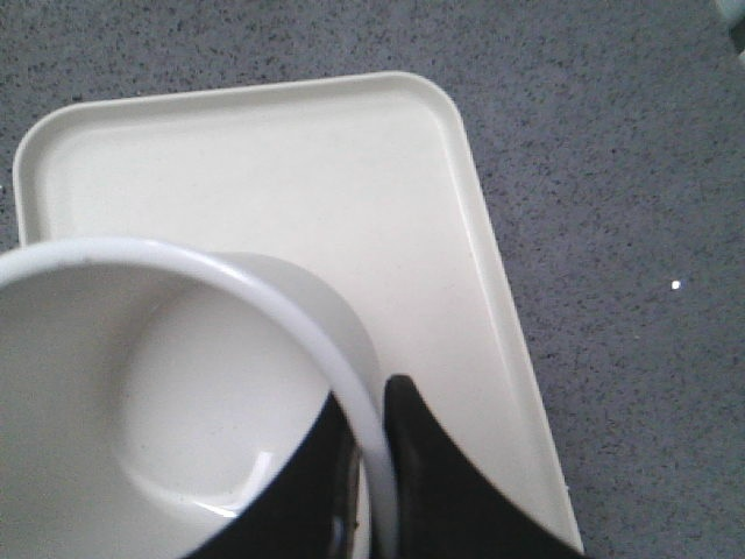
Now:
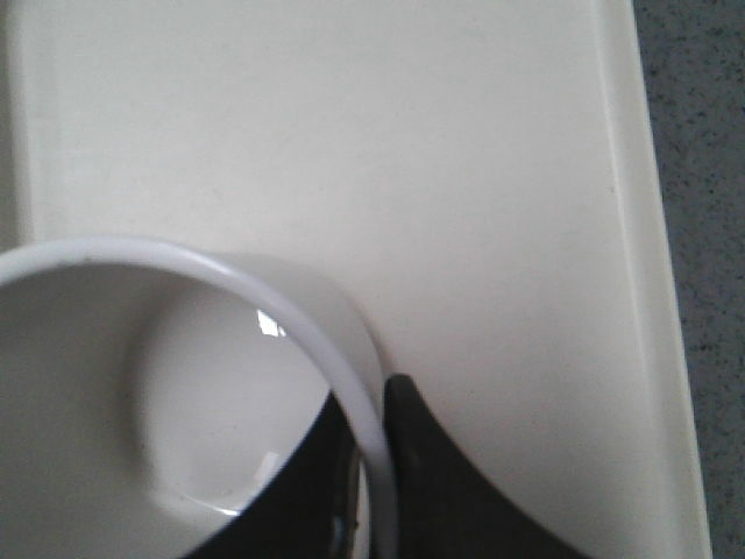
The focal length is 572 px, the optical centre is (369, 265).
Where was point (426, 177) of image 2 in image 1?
[345, 259]
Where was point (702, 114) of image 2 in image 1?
[526, 199]
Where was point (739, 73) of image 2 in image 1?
[547, 170]
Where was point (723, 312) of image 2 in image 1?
[558, 330]
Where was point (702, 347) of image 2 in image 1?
[548, 356]
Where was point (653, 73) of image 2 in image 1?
[489, 175]
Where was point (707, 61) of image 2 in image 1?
[524, 163]
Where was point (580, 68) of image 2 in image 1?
[439, 177]
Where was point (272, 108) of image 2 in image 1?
[233, 224]
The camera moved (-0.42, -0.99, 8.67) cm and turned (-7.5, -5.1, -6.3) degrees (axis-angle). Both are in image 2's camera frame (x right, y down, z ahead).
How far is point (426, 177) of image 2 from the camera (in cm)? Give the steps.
Same point in image 1: (345, 259)
Lens distortion: small
Without the rotation = (345, 259) rotated by (7.5, 5.1, 6.3) degrees = (401, 184)
Parallax in x = 401 - 426 = -25 px
Pixels from centre = 401 - 369 = 32 px
Depth = (focal length * move right - pixels from centre * move ahead) / parallax = (572 * (-0.42) - 32 * 8.67) / (-25) = (-240.24 - 277.44) / (-25) = -517.68 / (-25) = 20.7 cm
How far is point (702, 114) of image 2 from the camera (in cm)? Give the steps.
Same point in image 1: (526, 199)
Lens distortion: small
Without the rotation = (526, 199) rotated by (7.5, 5.1, 6.3) degrees = (597, 140)
Parallax in x = 597 - 702 = -105 px
Pixels from centre = 597 - 369 = 228 px
Depth = (focal length * move right - pixels from centre * move ahead) / parallax = (572 * (-0.42) - 228 * 8.67) / (-105) = (-240.24 - 1976.76) / (-105) = -2217 / (-105) = 21.1 cm
